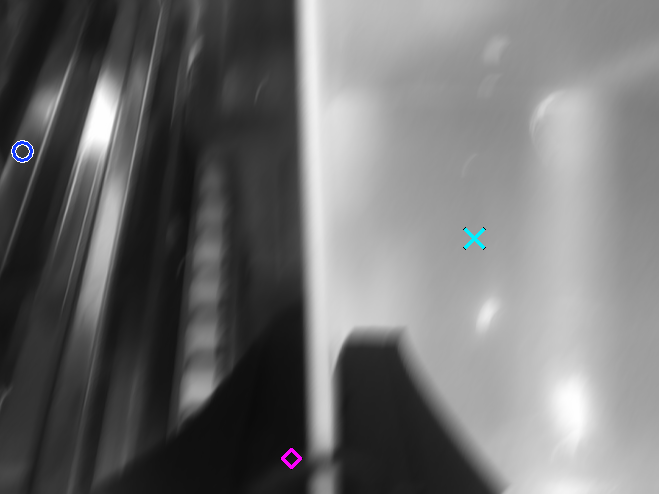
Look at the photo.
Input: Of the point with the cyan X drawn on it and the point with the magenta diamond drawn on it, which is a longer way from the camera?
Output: The point with the cyan X drawn on it
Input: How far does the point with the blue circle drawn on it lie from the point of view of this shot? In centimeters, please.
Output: 44.1 cm
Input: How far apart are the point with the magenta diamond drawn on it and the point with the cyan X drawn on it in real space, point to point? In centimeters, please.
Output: 15.3 cm
